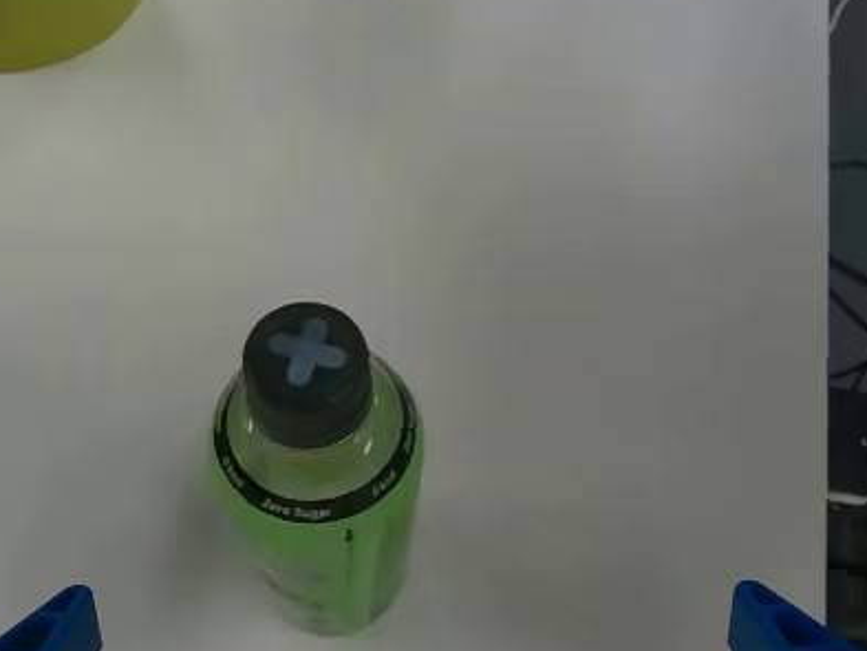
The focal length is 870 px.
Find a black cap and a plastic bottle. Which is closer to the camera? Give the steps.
Black cap: at (296, 374), depth ≈ 20.1 cm
Plastic bottle: at (323, 462), depth ≈ 22.1 cm
Depths: 20.1 < 22.1
Closer: black cap
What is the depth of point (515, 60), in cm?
53.6
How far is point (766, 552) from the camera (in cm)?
40.0
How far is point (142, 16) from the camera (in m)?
0.539
